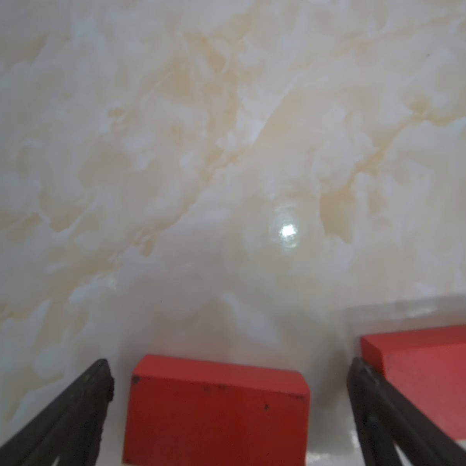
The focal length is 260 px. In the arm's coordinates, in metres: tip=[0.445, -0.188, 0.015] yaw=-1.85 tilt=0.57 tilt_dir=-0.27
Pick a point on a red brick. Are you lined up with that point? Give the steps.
Red brick: at (218, 415)
Going straight down, the gripper lands at: (231, 374)
Offset right in the image ≈ -0.005 m
Offset up in the image ≈ -0.009 m
Image right, in the arm's axes = (cos(yaw), sin(yaw)) = (cos(-1.85), sin(-1.85)) = (-0.276, -0.961)
Image up, in the arm's axes = (-sin(yaw), cos(yaw)) = (0.961, -0.276)
Move = offset right · image right + offset up · image up = -0.005 · (-0.276, -0.961) + (-0.009) · (0.961, -0.276) = (-0.007, 0.007) m
Target = tip + move = (0.445, -0.188) + (-0.007, 0.007) = (0.438, -0.181) m
Length of the move = √((-0.007)² + 0.007²) = 0.010 m
Lined up (within 0.02 m)? 0.010 < 0.02, so yes
